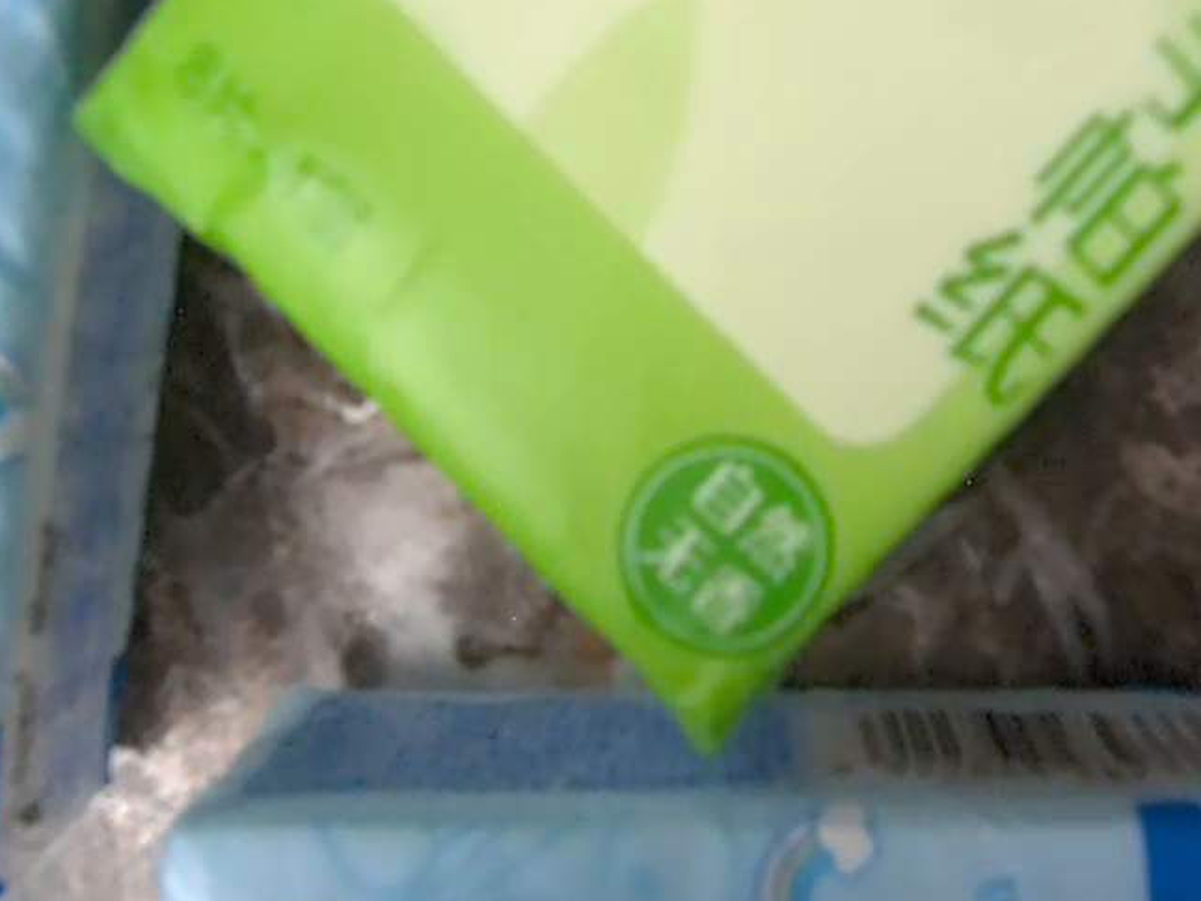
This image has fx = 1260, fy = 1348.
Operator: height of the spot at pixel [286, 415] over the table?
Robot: 0.0 centimeters.
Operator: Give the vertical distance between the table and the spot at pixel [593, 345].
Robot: 2.9 centimeters.
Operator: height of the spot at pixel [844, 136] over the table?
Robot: 2.9 centimeters.
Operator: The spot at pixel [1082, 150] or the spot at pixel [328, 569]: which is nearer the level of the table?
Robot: The spot at pixel [328, 569].
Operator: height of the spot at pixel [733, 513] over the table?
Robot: 2.8 centimeters.
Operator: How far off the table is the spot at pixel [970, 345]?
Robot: 2.9 centimeters.
